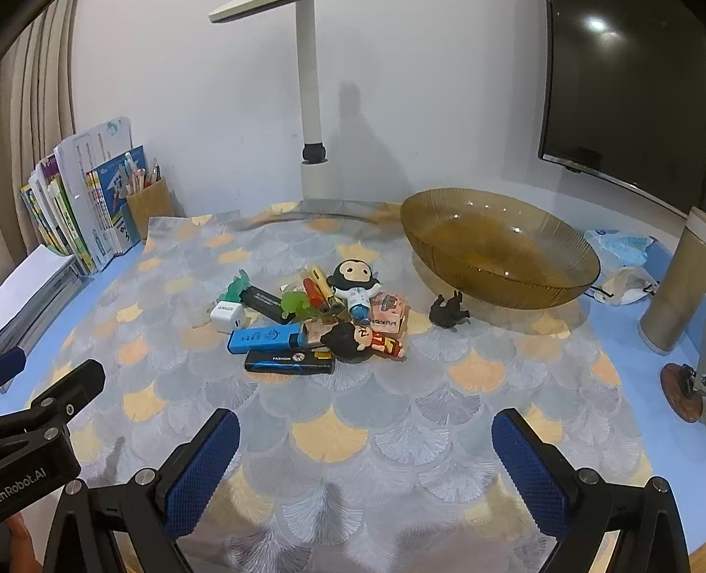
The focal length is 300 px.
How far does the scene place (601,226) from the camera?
18.05 inches

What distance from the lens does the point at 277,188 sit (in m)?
0.555

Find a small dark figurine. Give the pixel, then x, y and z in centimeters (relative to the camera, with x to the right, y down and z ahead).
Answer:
(449, 312), at (9.7, 2.5, 29.0)

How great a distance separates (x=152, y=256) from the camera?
540mm

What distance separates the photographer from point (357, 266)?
0.309 m

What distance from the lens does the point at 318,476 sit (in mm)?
186

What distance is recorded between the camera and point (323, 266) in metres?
0.394

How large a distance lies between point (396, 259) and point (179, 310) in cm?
30.8

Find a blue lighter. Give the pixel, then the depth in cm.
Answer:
(265, 339), 28.2 cm

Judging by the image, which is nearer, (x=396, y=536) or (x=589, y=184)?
(x=396, y=536)

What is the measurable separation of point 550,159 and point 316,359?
1.351 feet

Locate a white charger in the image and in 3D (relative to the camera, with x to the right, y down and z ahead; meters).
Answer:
[227,315], at (-0.136, 0.029, 0.308)

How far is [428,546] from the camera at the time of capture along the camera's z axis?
134 mm

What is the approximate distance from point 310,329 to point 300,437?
0.367 feet

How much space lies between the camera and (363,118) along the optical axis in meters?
0.453

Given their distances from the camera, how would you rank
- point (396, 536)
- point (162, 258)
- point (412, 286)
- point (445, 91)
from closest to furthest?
point (396, 536), point (412, 286), point (445, 91), point (162, 258)

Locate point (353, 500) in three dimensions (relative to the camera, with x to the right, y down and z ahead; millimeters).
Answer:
(-1, 145, 169)

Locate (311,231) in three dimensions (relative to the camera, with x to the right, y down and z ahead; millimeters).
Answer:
(-63, -84, 454)

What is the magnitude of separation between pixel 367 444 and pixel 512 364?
0.150 meters

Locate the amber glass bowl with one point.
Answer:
[500, 248]

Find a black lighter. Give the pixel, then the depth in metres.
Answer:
[290,361], 0.268 metres

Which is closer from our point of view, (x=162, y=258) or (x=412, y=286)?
(x=412, y=286)
